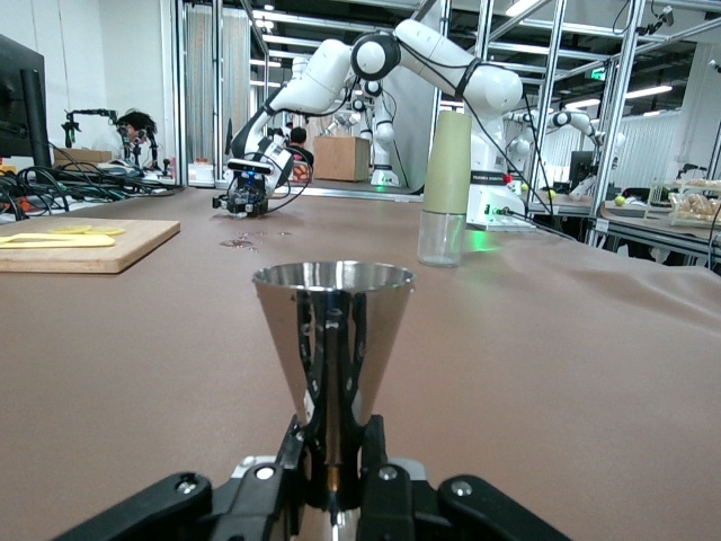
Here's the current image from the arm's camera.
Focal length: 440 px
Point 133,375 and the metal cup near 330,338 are 23.7cm apart.
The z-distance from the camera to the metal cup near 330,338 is 11.2cm.
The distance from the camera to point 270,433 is 24.2cm.
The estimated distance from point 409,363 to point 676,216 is 189.8cm.
